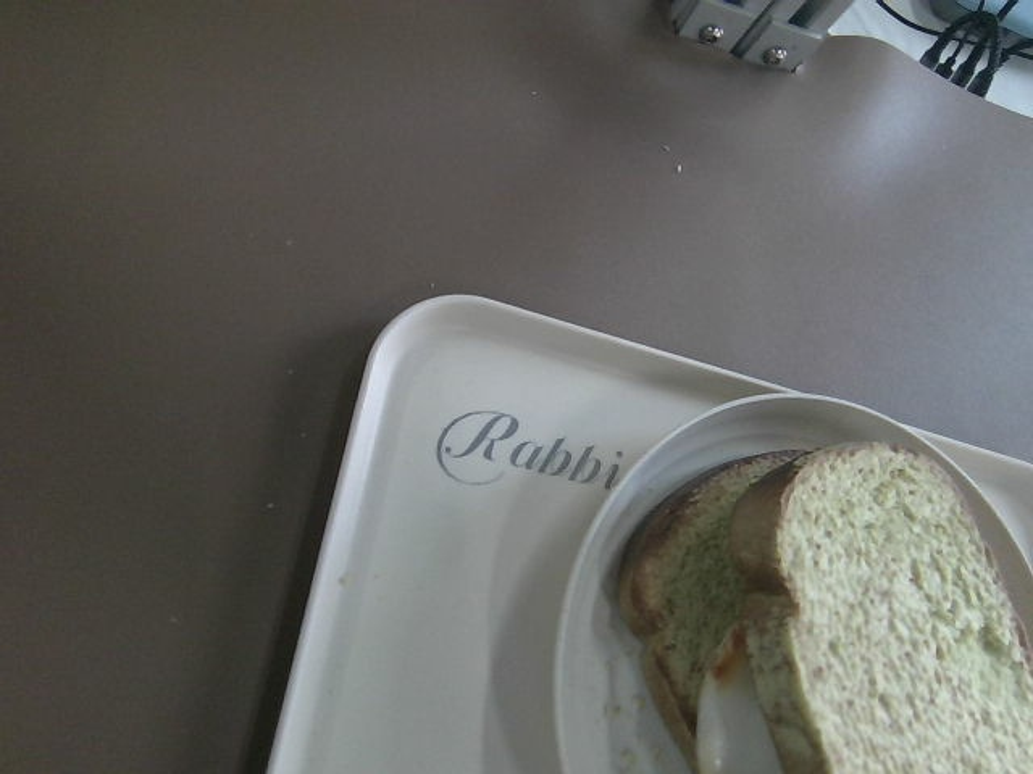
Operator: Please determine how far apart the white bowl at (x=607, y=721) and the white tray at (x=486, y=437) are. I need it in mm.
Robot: 100 mm
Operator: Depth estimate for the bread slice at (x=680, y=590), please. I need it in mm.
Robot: 229 mm
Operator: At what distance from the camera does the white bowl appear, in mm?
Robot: 238 mm
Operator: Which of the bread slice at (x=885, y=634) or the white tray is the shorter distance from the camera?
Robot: the bread slice
